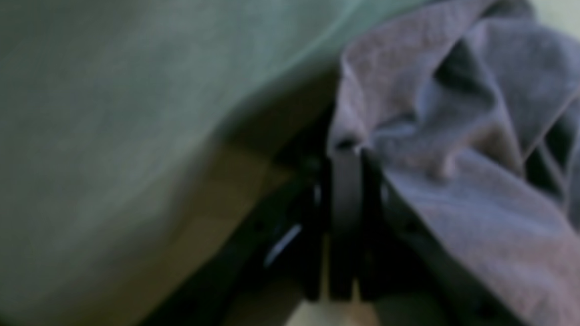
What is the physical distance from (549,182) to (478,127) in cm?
7.4

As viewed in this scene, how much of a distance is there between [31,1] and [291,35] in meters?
0.076

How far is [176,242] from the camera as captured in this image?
0.122 m

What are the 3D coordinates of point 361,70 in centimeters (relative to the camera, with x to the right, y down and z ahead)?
(3.0, -3.7, 14.8)

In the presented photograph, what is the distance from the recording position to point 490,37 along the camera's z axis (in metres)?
0.176

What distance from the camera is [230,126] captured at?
13.0 cm

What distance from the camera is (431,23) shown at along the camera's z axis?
0.159 meters

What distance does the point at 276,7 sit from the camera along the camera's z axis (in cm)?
13.7

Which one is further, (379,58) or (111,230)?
(379,58)

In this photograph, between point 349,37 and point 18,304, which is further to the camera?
point 349,37

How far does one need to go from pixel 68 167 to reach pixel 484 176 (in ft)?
0.535

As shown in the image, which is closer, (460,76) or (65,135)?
(65,135)

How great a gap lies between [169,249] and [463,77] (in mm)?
143

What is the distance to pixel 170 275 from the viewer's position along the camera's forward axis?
120 millimetres

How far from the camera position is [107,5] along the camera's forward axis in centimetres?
11.2

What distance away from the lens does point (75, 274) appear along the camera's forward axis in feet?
0.355

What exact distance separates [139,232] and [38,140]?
36 mm

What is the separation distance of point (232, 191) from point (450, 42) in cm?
11.9

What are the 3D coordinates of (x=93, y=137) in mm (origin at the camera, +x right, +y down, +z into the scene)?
(-55, -7, 111)

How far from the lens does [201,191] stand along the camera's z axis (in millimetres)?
126

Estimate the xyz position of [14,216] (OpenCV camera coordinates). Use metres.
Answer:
(-0.071, 0.014, 0.102)
